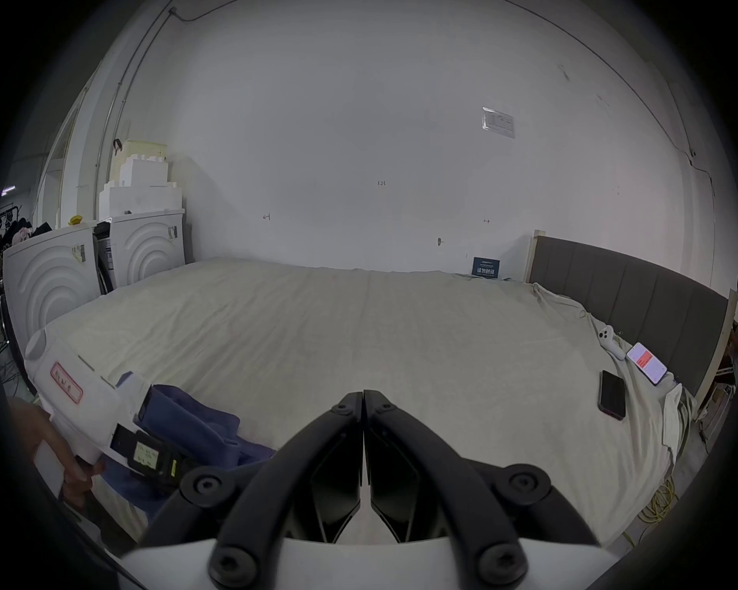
1. Looking at this photo, what's the depth of the surface at [298, 231]? [inches] No need to be exact. Just the number.
45
2. i need the depth for the surface at [206, 401]
[inches] No need to be exact. Just the number.
10
3. Estimate the true distance between the surface at [521, 360] and the surface at [206, 401]. [inches] No need to be exact. Just the number.
23
4. In terms of distance from the camera, does the surface at [520, 216] exceed the surface at [521, 360]? Yes or no?
yes
5. What's the range from the camera to the surface at [348, 306]? [inches] No need to be exact. Just the number.
24
6. Depth to the surface at [459, 391], please. [inches] No need to be exact. Just the number.
13
7. How far away does the surface at [305, 281] sit from the point where this was shot? [inches] No need to be exact. Just the number.
33
